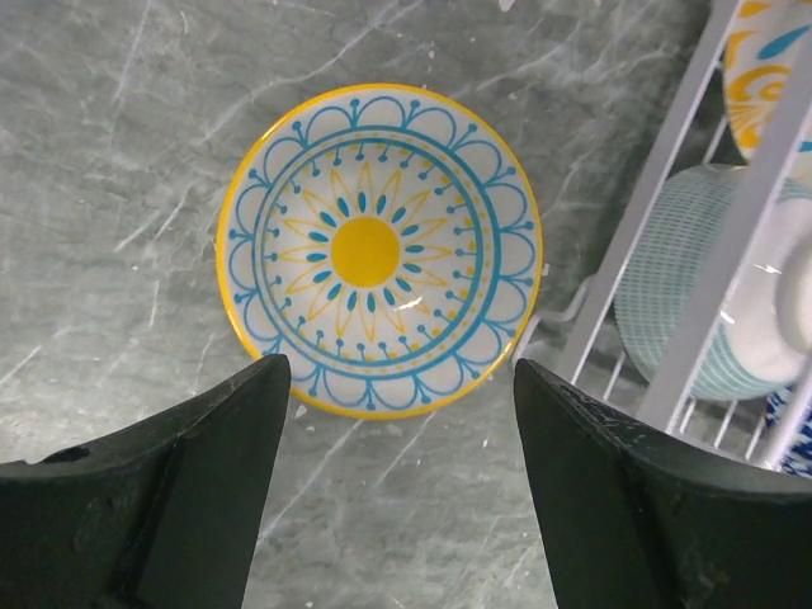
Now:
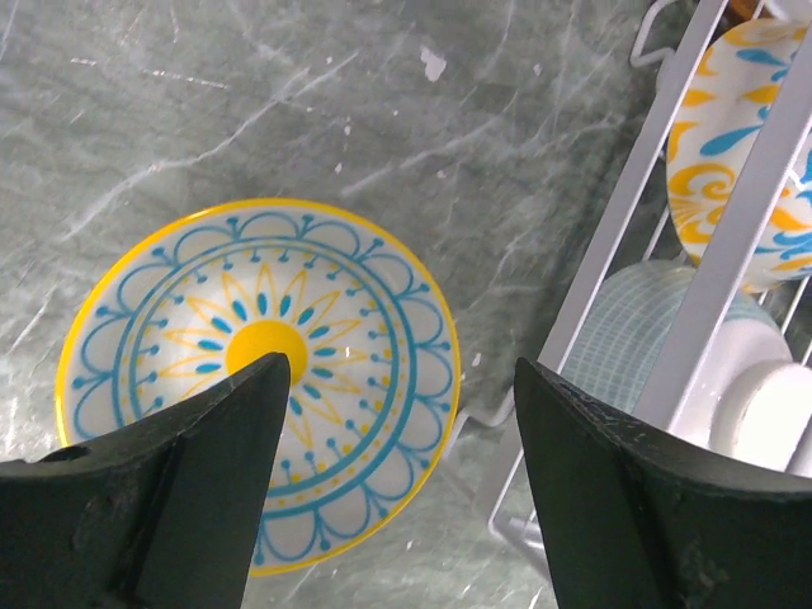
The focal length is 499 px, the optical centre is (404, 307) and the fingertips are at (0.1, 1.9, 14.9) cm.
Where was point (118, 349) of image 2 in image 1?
[257, 218]
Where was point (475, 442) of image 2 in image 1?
[544, 347]
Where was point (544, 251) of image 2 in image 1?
[606, 171]
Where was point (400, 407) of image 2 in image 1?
[485, 290]
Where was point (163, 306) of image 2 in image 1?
[286, 191]
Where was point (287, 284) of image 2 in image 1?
[383, 185]
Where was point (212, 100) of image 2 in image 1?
[319, 26]
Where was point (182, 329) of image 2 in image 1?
[296, 219]
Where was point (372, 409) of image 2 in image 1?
[458, 298]
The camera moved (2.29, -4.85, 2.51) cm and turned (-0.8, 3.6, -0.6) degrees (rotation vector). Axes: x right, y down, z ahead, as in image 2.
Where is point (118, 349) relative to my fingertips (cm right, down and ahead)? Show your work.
Match in image 1: (257, 218)
Lens distortion: small
With the camera's turn undone = (257, 218) rotated by (0.8, -3.6, 0.6) degrees = (223, 207)
Shift in y = 207 − 349 = -142 px
Pixels from centre = 207 − 307 = -100 px
Depth = (focal length × move down − pixels from centre × move ahead) ÷ shift = (499 × (-4.85) − (-100) × 2.51) ÷ (-142) = (-2420.15 − (-251)) ÷ (-142) = -2169.15 ÷ (-142) = 15.3 cm
Right of the camera = (x − centre x) × depth ÷ focal length = (118 − 404) × 15.3 ÷ 499 = -8.8 cm
Down from the camera = (y − centre y) × depth ÷ focal length = (349 − 307) × 15.3 ÷ 499 = 1.3 cm
From the fingertips = (right, down, depth) − fingertips = (-8.8, 1.3, 15.3) − (0.1, 1.9, 14.9) = (-8.9, -0.6, 0.4) cm
Between the fingers? no
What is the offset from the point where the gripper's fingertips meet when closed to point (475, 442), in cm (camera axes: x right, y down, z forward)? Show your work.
Match in image 1: (544, 347)
Lens distortion: small
With the camera's turn undone = (544, 347) rotated by (0.8, -3.6, 0.6) degrees = (510, 341)
Shift in y = 341 − 442 = -101 px
Pixels from centre = 341 − 307 = 34 px
Depth = (focal length × move down − pixels from centre × move ahead) ÷ shift = (499 × (-4.85) − 34 × 2.51) ÷ (-101) = (-2420.15 − 85.34) ÷ (-101) = -2505.49 ÷ (-101) = 24.8 cm
Right of the camera = (x − centre x) × depth ÷ focal length = (475 − 404) × 24.8 ÷ 499 = 3.5 cm
Down from the camera = (y − centre y) × depth ÷ focal length = (442 − 307) × 24.8 ÷ 499 = 6.7 cm
From the fingertips = (right, down, depth) − fingertips = (3.5, 6.7, 24.8) − (0.1, 1.9, 14.9) = (3.4, 4.8, 9.9) cm
Between the fingers? no
